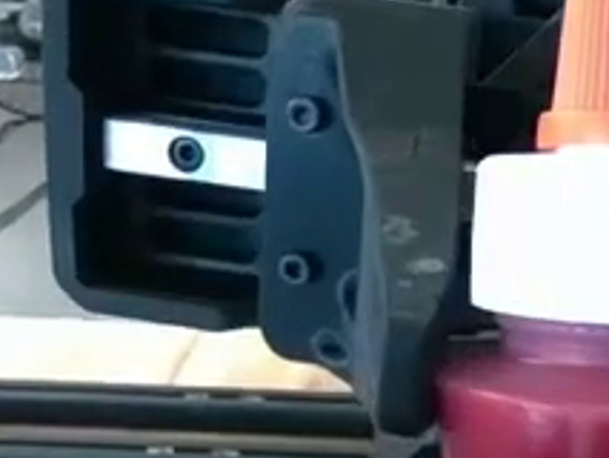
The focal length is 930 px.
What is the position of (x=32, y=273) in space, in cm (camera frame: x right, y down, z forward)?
(-74.7, 13.8, 288.0)

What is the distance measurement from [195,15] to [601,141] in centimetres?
10.3

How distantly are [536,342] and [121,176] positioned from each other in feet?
0.360

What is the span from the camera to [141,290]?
0.176 meters

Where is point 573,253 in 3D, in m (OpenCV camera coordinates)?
(0.022, 0.002, 0.076)

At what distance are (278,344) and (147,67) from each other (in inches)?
2.09

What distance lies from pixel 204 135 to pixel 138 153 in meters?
0.012

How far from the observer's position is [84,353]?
665mm

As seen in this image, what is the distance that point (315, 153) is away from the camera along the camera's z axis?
0.148 meters

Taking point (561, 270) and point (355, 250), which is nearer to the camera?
point (561, 270)

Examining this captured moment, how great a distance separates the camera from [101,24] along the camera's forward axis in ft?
0.551

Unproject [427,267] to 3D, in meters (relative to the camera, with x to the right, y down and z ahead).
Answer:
(0.012, 0.004, 0.091)

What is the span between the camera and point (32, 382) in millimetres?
601

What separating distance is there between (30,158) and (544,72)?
3843 millimetres

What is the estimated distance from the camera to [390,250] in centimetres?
9.4

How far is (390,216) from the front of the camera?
0.101 meters

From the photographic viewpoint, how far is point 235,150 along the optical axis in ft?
0.543

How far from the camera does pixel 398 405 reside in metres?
0.085

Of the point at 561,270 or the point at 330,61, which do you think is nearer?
the point at 561,270

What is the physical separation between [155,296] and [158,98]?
34mm
